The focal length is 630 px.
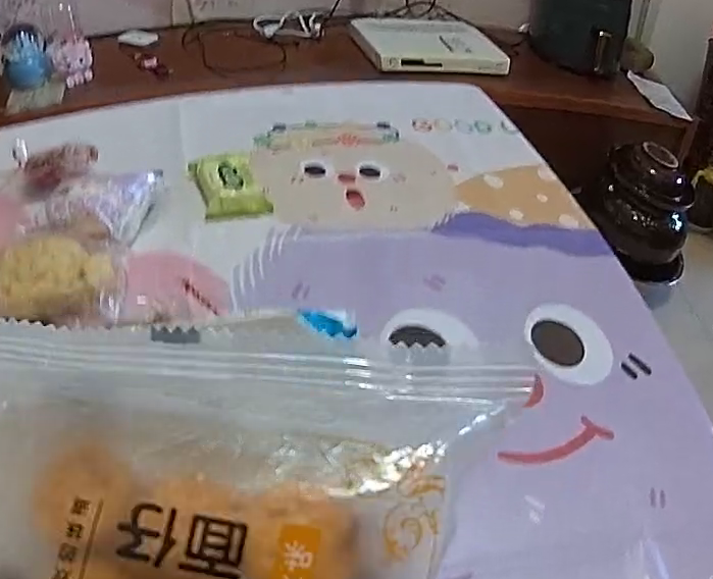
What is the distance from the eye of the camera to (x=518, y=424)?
1.164 feet

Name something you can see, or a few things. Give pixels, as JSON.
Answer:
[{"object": "clear snack bag", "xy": [211, 570]}]

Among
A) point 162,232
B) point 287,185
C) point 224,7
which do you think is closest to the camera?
point 162,232

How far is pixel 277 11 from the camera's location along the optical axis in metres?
1.507

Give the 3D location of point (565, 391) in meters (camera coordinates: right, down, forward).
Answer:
(0.134, 0.058, 0.377)

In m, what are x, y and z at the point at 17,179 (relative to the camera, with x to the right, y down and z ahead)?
(-0.280, -0.105, 0.474)

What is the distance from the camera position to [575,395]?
0.377 meters

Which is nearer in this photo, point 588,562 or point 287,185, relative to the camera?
point 588,562

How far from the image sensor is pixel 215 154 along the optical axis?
0.512m

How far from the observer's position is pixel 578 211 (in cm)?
51.8

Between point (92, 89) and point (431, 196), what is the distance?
990 mm

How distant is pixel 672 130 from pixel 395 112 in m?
1.257

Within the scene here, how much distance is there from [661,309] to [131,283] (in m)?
1.433

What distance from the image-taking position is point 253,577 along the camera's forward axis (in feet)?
0.251

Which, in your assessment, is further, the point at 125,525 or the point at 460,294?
the point at 460,294

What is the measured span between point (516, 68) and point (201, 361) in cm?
154.6

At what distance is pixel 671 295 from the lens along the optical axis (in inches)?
60.00

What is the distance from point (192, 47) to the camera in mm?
1360
